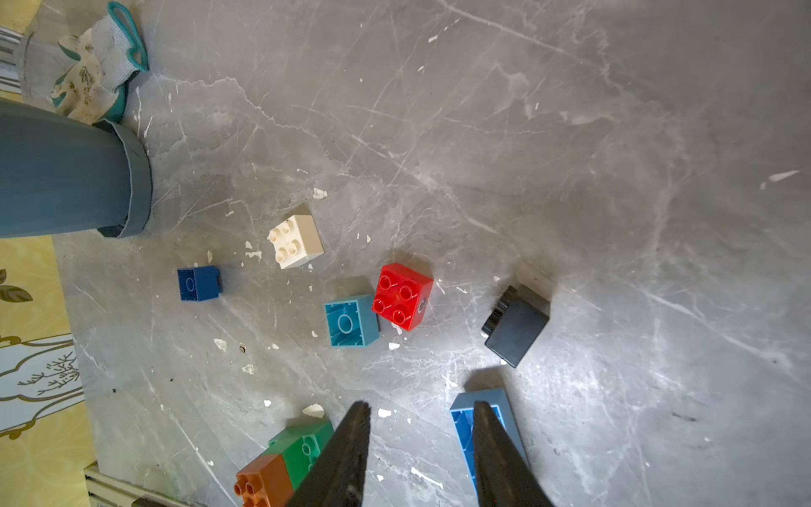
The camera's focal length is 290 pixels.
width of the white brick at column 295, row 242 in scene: 38mm
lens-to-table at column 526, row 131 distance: 169mm
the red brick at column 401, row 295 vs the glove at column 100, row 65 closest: The red brick
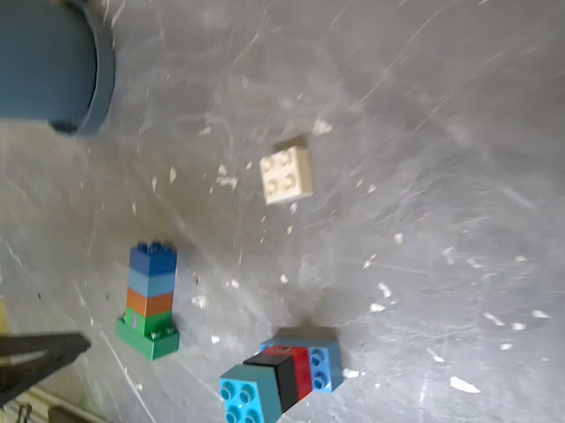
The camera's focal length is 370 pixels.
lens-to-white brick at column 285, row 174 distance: 270mm
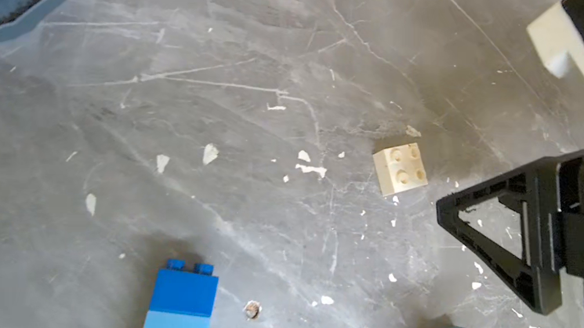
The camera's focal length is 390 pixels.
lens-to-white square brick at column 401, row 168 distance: 290mm
